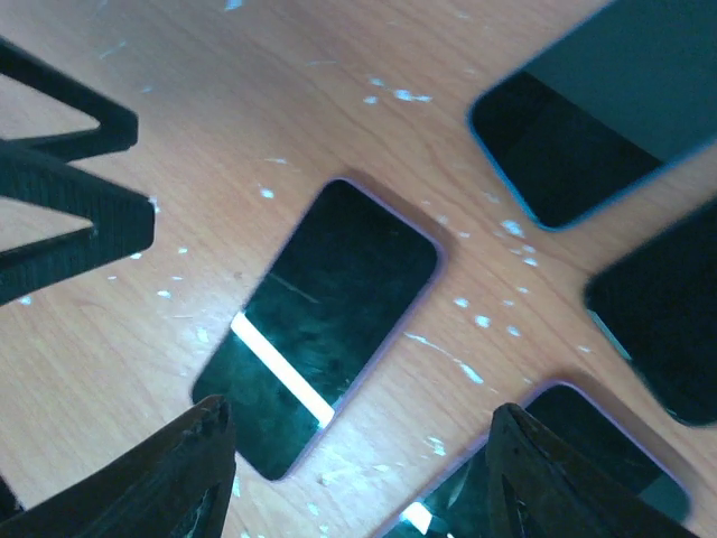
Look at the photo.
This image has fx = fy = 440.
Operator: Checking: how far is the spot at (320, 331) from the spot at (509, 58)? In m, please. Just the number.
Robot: 0.154
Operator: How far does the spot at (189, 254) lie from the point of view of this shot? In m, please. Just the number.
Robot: 0.244
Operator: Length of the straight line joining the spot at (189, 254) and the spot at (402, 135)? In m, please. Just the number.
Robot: 0.133
